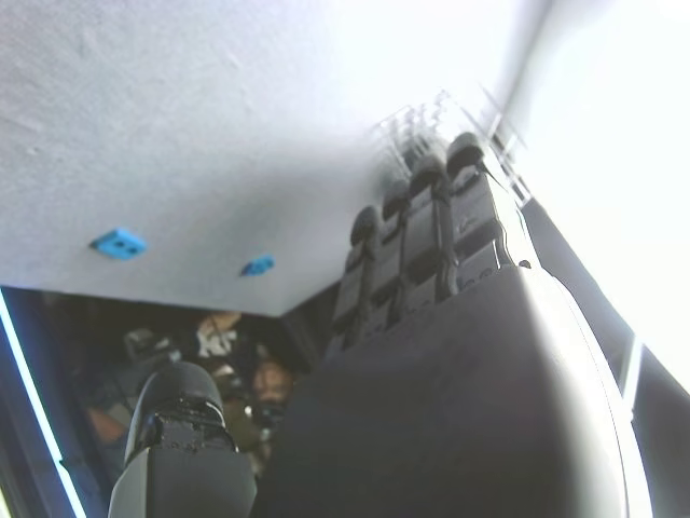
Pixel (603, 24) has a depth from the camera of 38.4 cm.
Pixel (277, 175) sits 40.4 cm from the camera.
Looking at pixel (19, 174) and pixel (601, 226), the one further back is pixel (601, 226).
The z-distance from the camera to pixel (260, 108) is 30.0 cm.
